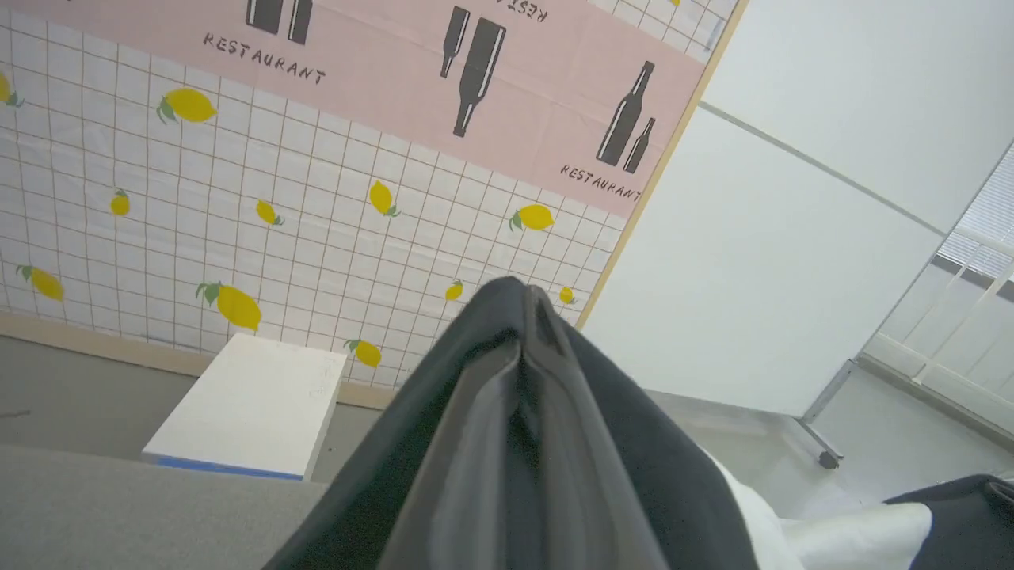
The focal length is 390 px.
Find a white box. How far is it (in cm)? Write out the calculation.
Position in the image: (253, 404)
Edge pixels: (184, 395), (328, 425)
Span in the image = √((328 - 184)² + (425 - 395)²) = 147 px
Actual span ≈ 22.3 cm
Distance from the camera = focal length × actual span / span in the image = 390 × 22.3 / 147 = 59.2 cm
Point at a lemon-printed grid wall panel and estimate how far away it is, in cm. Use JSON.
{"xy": [317, 237], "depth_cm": 68.9}
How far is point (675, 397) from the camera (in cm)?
125.2
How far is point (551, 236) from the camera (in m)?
0.748
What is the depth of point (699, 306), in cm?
109.0
